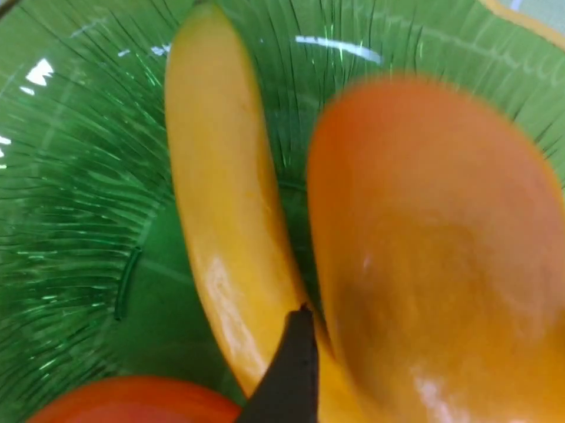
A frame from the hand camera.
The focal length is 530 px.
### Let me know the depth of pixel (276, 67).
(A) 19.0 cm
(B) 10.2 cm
(A) 19.0 cm

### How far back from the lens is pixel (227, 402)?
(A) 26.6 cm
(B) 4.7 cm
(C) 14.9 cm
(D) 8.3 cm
(C) 14.9 cm

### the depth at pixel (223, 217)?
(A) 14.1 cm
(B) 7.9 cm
(A) 14.1 cm

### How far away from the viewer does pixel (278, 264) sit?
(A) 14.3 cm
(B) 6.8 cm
(A) 14.3 cm

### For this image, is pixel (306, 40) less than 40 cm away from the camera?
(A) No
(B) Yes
(B) Yes

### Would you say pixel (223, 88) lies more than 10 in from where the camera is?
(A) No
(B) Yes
(A) No

